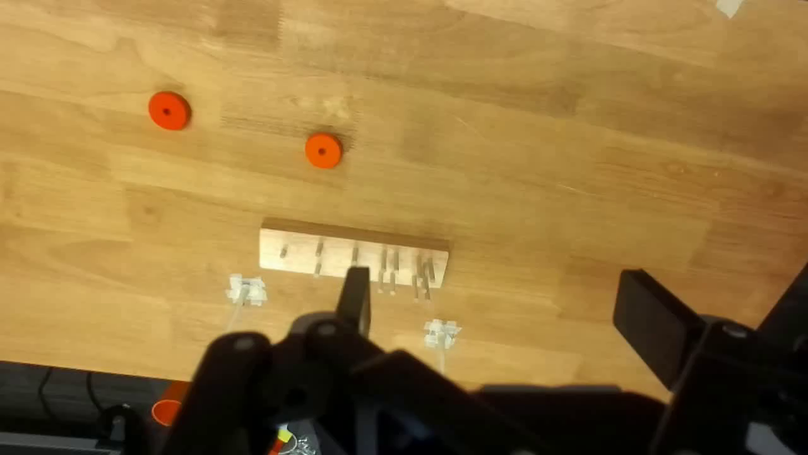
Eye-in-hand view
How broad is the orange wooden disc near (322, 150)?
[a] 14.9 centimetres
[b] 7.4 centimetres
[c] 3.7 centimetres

c

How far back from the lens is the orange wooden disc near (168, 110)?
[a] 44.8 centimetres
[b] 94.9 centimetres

a

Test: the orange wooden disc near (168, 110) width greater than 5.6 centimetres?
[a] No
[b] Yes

a

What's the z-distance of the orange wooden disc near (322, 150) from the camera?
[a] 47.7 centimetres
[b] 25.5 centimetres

a

